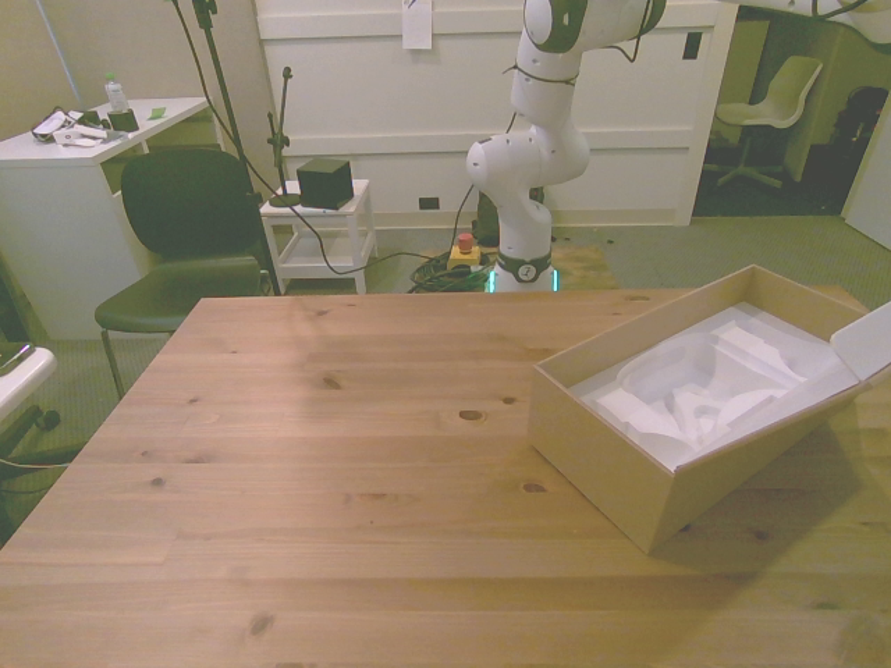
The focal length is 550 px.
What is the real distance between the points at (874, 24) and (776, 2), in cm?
14.6
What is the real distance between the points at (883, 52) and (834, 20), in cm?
6.5
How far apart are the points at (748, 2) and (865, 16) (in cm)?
17.0
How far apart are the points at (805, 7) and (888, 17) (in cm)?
13.1
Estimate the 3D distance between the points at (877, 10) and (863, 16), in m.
0.015
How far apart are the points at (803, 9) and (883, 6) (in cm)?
14.3
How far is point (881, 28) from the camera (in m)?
0.509
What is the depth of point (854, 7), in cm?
49.1
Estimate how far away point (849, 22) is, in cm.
57.0
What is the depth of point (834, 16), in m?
0.581
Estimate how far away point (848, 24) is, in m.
0.575
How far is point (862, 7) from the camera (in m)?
0.486
